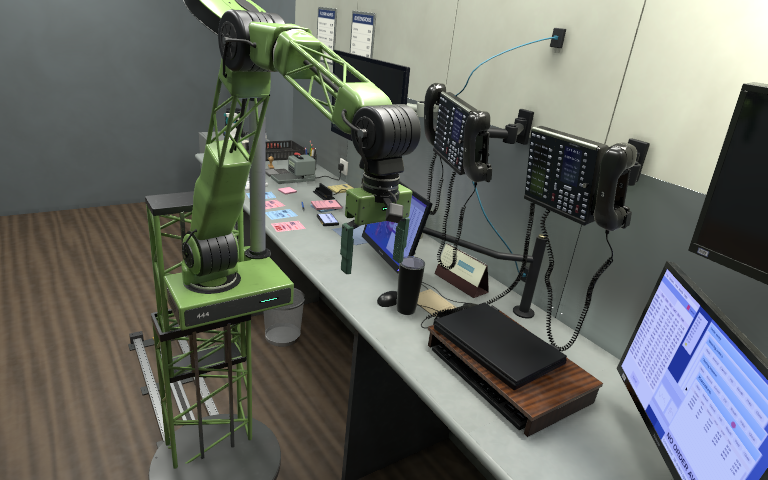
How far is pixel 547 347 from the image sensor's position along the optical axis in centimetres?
148.5

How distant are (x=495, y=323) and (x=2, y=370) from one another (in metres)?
2.647

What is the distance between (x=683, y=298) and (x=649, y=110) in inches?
23.15

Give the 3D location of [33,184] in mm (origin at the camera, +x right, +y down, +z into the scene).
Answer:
(-3051, -483, 4373)

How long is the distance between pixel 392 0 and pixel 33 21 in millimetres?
3237

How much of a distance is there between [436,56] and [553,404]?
60.11 inches

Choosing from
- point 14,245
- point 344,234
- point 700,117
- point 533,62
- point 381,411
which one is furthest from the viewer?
point 14,245

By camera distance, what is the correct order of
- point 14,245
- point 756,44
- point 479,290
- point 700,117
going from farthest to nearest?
point 14,245 > point 479,290 > point 700,117 > point 756,44

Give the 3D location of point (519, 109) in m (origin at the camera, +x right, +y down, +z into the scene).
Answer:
(0.493, -0.474, 1.826)

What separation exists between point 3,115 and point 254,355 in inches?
120.84

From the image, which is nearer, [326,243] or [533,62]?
[533,62]

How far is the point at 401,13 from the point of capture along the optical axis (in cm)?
235.3

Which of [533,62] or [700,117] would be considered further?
[533,62]

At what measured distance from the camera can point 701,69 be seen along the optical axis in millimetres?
1322

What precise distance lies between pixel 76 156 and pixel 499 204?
13.373 feet

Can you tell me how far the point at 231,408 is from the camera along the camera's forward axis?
6.409 ft

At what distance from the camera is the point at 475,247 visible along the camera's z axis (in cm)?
182.0

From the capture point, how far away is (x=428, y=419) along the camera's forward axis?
2378 mm

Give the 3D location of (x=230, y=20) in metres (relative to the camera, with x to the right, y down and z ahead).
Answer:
(-0.318, -0.455, 1.040)

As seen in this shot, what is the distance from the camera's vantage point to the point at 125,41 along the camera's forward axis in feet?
14.172

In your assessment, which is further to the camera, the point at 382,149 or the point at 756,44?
the point at 756,44

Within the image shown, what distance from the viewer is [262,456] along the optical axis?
2013 mm

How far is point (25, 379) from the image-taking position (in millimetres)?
2622
